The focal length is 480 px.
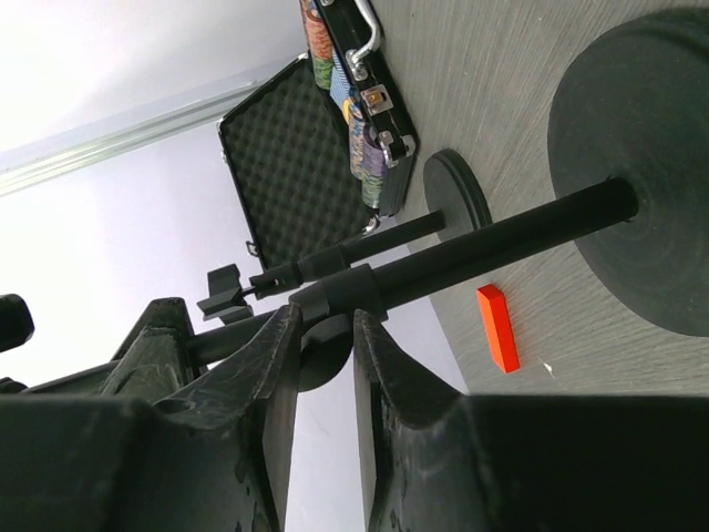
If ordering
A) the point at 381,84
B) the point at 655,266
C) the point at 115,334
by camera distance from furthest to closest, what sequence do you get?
the point at 115,334, the point at 381,84, the point at 655,266

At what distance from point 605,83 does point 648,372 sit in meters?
0.144

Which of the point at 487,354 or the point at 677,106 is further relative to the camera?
the point at 487,354

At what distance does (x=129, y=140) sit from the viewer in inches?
33.06

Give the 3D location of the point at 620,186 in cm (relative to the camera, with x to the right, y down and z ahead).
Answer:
(9.3, -2.8, 17.0)

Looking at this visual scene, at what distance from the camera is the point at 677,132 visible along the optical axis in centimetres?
14.8

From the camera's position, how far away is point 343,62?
1.576 ft

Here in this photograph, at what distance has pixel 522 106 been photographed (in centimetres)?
26.2

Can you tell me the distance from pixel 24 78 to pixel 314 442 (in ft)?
2.287

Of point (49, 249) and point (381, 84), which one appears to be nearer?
point (381, 84)

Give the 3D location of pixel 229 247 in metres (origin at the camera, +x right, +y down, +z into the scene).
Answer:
(-0.210, -0.031, 0.797)

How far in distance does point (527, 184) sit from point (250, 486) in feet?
0.838

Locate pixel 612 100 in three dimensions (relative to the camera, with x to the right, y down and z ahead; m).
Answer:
(0.089, -0.058, 0.169)

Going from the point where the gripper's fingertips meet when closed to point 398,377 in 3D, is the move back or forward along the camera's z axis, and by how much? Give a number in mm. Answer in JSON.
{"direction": "back", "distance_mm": 58}

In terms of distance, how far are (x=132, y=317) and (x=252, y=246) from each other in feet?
0.759

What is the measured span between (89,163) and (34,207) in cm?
12.4

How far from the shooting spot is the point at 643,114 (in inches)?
6.24

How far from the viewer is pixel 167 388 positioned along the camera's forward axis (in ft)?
0.538

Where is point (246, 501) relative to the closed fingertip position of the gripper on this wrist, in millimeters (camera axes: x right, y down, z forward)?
(-8, 20, -74)

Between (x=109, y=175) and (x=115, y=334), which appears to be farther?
(x=109, y=175)

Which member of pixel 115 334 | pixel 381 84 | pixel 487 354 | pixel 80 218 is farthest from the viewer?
pixel 80 218

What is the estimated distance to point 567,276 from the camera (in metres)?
0.281

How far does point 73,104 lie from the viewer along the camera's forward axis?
2.529ft

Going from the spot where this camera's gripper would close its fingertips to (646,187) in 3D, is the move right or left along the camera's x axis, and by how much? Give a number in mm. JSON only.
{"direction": "right", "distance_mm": 108}

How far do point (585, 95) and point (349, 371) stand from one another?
60.7 cm

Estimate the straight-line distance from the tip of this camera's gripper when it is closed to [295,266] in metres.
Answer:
0.249

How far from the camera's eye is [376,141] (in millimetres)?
469
